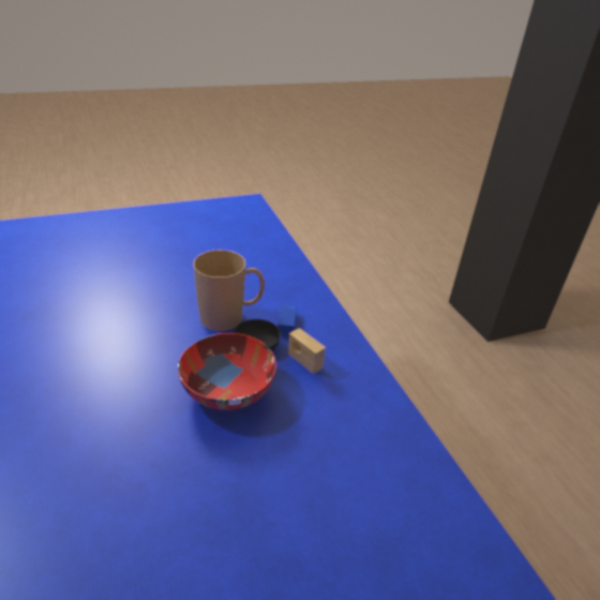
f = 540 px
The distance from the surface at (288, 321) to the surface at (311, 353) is 123 millimetres.
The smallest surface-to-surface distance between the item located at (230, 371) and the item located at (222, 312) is 73 millimetres.
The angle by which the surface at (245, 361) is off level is 43 deg.
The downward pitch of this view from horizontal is 36 deg.
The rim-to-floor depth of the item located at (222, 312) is 128 millimetres.
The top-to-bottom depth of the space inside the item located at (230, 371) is 51 millimetres.
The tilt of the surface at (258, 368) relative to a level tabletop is 46 deg.
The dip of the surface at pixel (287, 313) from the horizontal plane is 0 deg.
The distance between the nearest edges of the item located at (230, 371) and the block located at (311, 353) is 61 millimetres.
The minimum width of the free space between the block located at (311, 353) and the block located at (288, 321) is 44 millimetres.
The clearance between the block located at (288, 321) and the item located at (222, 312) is 44 millimetres.
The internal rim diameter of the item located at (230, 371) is 159 millimetres.
